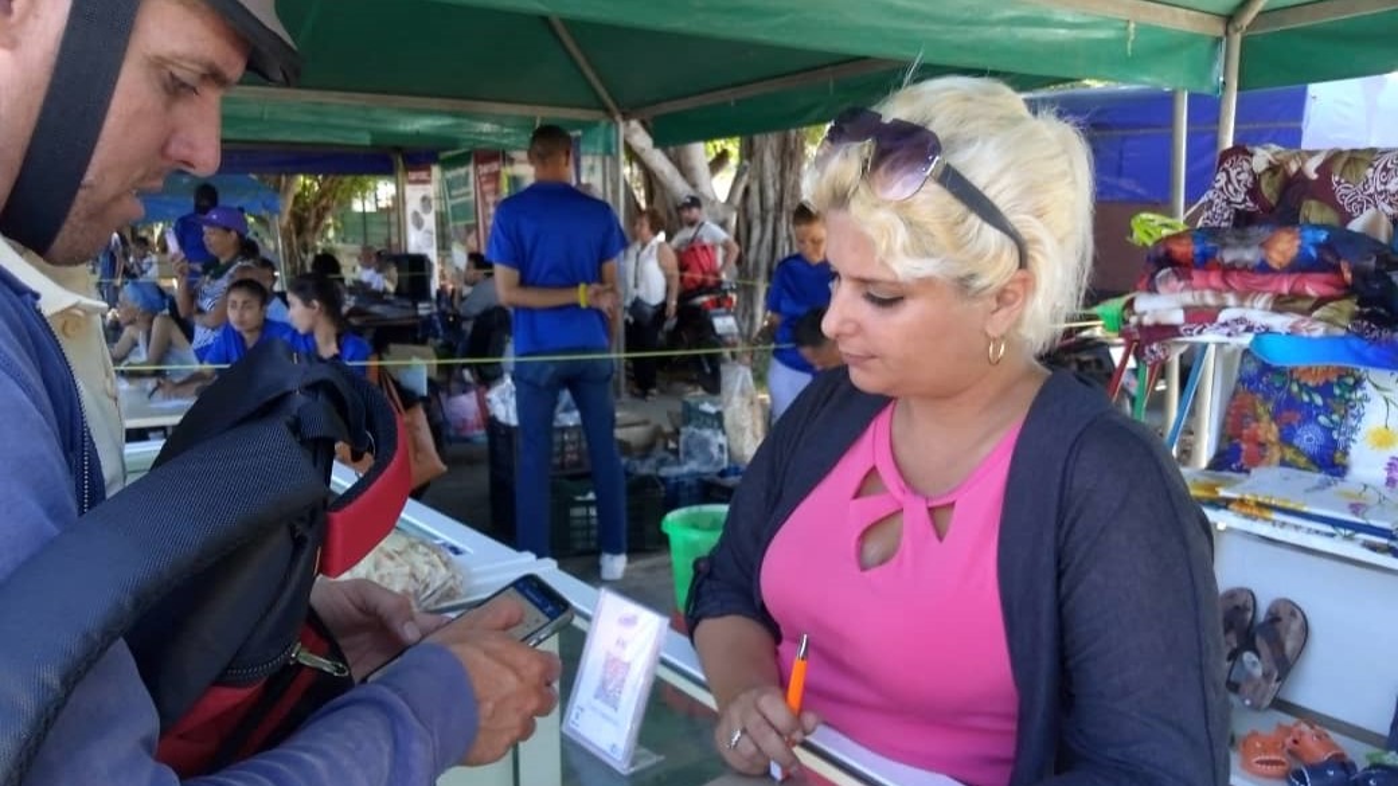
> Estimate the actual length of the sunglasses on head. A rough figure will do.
165 millimeters
